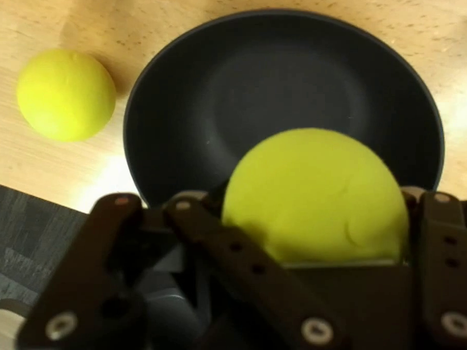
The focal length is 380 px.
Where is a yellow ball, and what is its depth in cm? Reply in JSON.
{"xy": [65, 92], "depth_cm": 23.7}
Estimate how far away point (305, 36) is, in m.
0.220
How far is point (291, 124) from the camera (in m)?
0.261
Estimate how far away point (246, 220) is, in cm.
11.1
